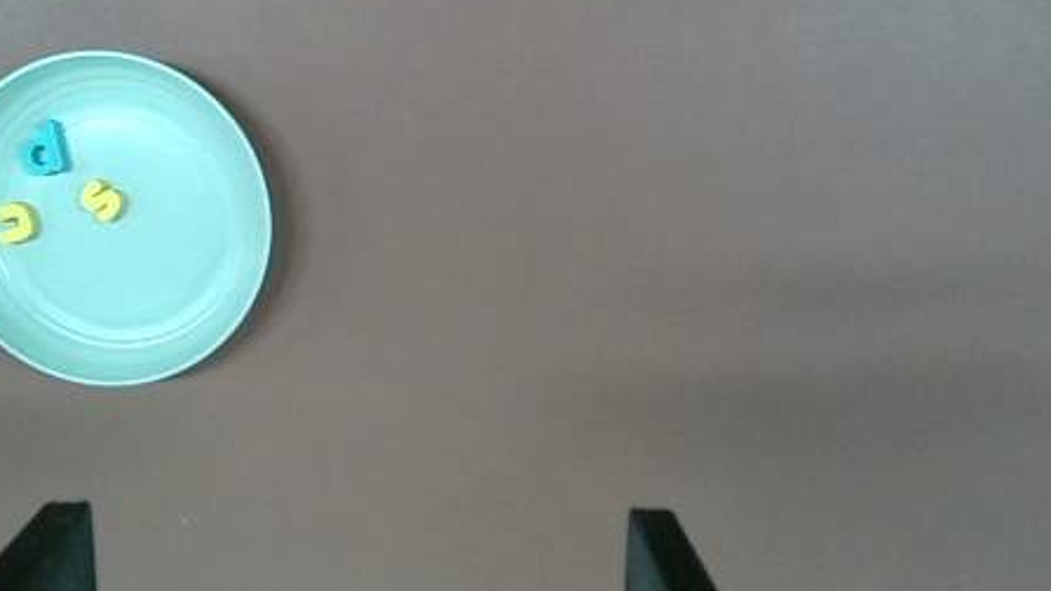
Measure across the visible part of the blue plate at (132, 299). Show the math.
Actual span ~ 19.8 cm
Edges: (104, 52), (104, 385)
Span in the image = 385 - 52 = 333 px
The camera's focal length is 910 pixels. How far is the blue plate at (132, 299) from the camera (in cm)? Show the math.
Distance = focal length * actual span / span in the image = 910 * 19.8 / 333 = 54.1 cm
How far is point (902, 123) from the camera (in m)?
0.535
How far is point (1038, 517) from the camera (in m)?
0.561
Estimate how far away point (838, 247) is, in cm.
54.5
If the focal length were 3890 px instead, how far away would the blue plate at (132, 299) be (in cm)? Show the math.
Distance = focal length * actual span / span in the image = 3890 * 19.8 / 333 = 231.3 cm
